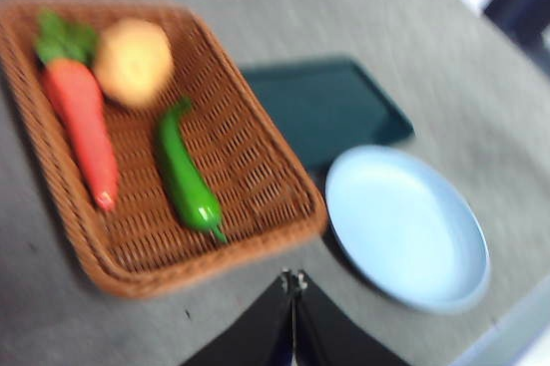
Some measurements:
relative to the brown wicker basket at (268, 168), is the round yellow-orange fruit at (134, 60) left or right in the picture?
Left
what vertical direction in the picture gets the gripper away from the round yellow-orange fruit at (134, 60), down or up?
Down
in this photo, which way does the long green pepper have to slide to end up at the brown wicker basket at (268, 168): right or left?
Right
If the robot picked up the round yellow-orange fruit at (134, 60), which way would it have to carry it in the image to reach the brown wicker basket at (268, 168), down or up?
Down
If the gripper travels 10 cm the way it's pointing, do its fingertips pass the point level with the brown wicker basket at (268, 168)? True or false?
False
